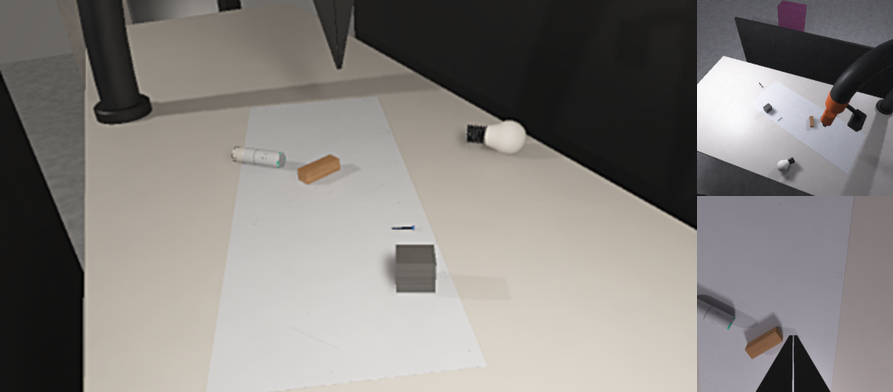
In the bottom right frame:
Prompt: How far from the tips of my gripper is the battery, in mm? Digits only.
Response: 148

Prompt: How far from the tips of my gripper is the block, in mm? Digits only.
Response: 122

